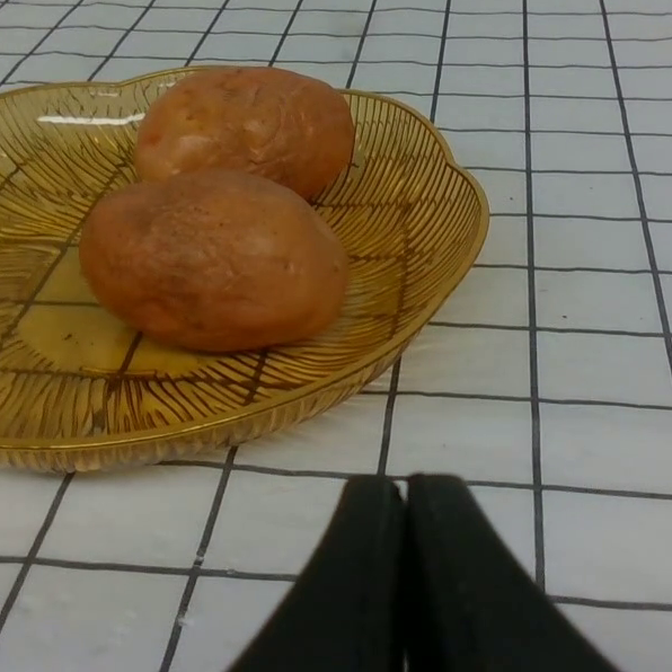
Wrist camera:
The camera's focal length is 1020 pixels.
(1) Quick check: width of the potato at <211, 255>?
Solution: roughly 61 millimetres
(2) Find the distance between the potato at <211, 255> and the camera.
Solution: Roughly 326 millimetres from the viewpoint.
